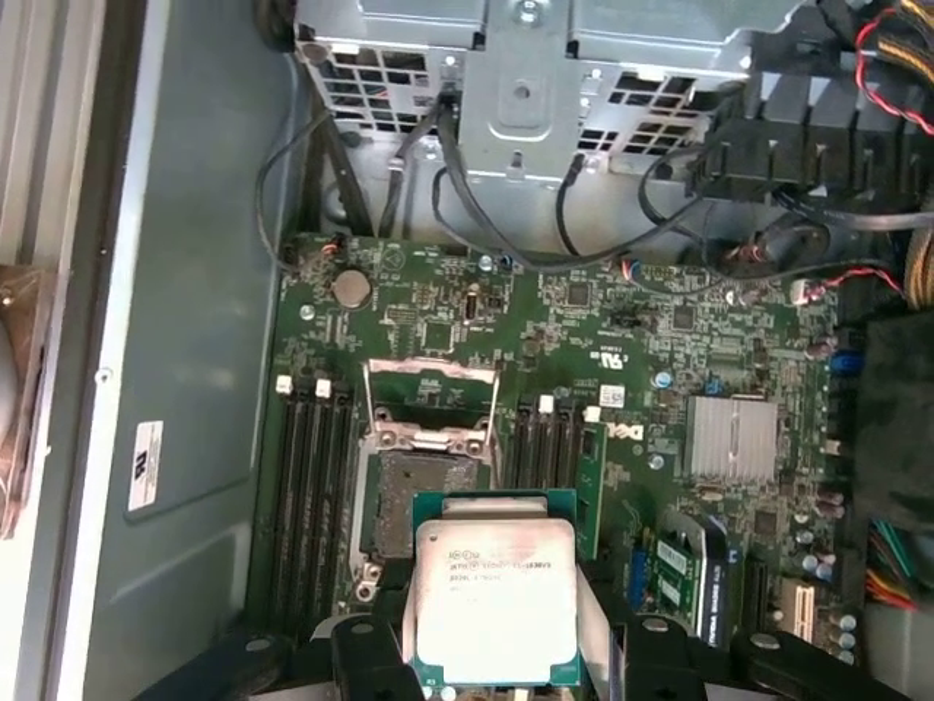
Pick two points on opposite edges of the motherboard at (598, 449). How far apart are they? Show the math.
True size ≈ 30.5 cm
Edge pixels: (263, 435), (830, 459)
Size in the image = √((830 − 263)² + (459 − 435)²) = 568 px
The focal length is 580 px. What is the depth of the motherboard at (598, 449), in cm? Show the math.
Distance = focal length × true size ÷ size in the image = 580 × 30.5 ÷ 568 = 31.1 cm
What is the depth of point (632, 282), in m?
0.300
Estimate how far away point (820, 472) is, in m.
0.308
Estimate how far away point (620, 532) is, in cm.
30.8
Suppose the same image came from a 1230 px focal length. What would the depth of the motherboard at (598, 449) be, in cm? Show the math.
Distance = focal length × true size ÷ size in the image = 1230 × 30.5 ÷ 568 = 66.0 cm
